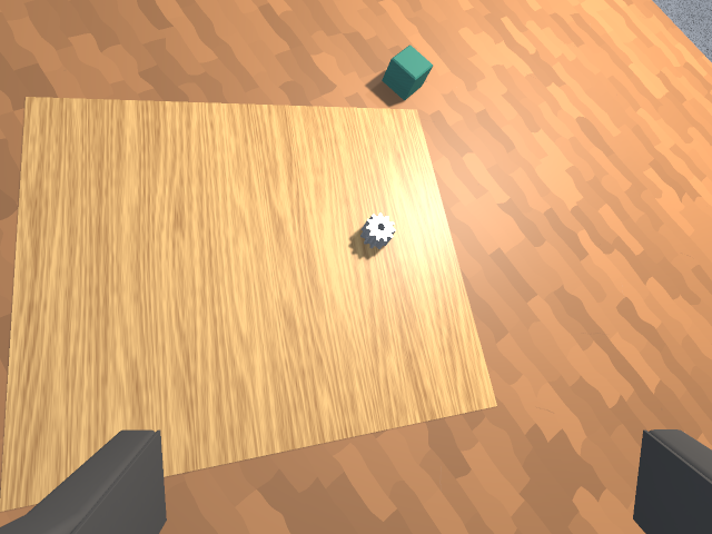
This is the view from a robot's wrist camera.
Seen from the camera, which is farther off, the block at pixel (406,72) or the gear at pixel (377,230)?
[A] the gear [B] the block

[B]

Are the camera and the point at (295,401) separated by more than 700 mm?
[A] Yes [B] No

[B]

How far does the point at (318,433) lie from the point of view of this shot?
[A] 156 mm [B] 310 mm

[B]

